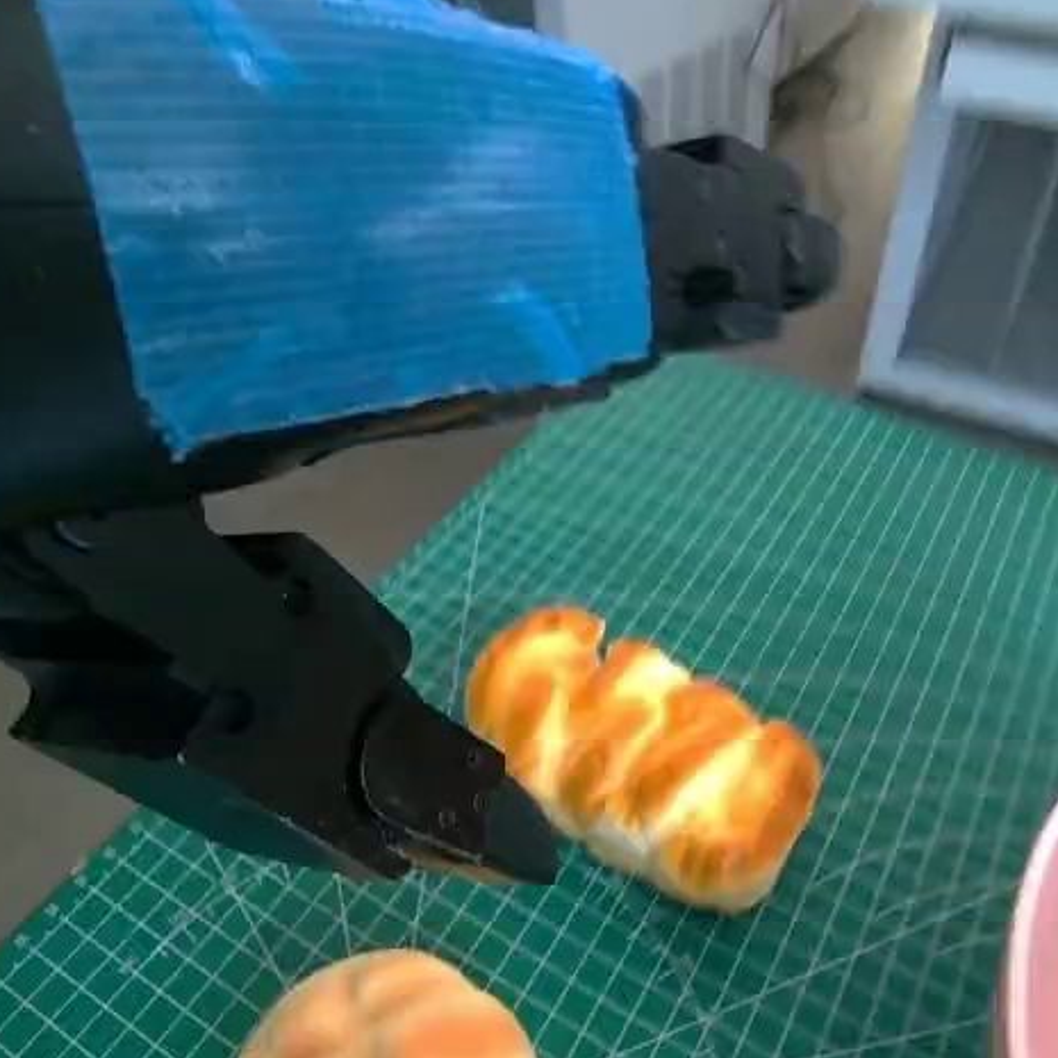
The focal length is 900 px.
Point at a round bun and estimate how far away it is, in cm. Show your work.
Pixel: (383, 1018)
Endpoints: (269, 1007), (508, 1007)
Size in pixels = 508 - 269 = 239 px
True size ≈ 5.7 cm
Distance = focal length × true size / size in pixels = 900 × 5.7 / 239 = 21.5 cm
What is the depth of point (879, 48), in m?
2.823
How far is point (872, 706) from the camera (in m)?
0.314
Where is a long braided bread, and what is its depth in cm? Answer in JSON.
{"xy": [642, 756], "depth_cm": 26.2}
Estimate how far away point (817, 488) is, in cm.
39.2
